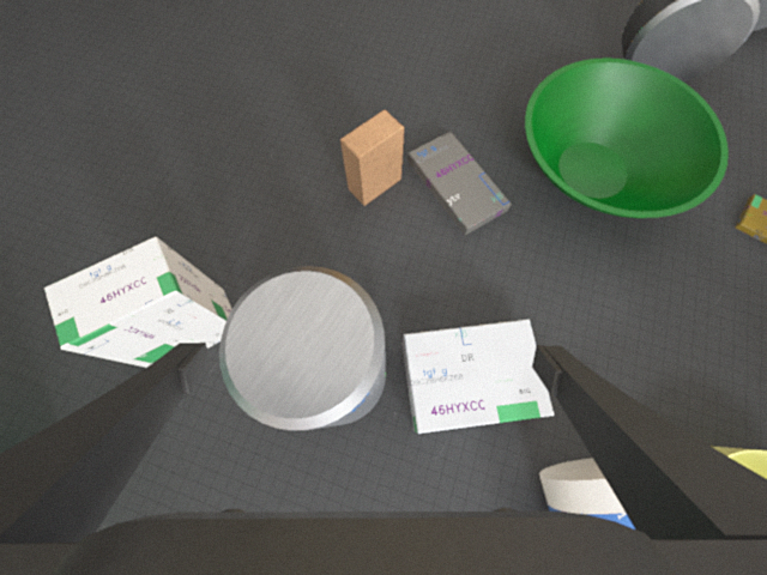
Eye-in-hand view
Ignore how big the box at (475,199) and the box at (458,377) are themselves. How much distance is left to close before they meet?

Approximately 79 millimetres

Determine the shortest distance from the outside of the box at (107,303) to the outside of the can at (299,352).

Approximately 45 millimetres

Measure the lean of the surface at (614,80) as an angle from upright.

Approximately 37°

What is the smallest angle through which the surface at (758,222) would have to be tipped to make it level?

Approximately 0°

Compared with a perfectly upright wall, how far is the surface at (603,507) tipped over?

Approximately 60°

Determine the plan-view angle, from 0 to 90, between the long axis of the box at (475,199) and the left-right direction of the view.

Approximately 58°

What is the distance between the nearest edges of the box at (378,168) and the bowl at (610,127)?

Approximately 89 millimetres

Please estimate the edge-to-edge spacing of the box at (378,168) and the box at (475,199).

Approximately 15 millimetres

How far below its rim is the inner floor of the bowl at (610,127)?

Approximately 44 millimetres

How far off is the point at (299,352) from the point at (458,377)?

Approximately 118 millimetres

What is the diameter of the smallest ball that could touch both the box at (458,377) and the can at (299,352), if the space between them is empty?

Approximately 14 millimetres

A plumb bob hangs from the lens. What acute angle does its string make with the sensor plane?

Approximately 71°

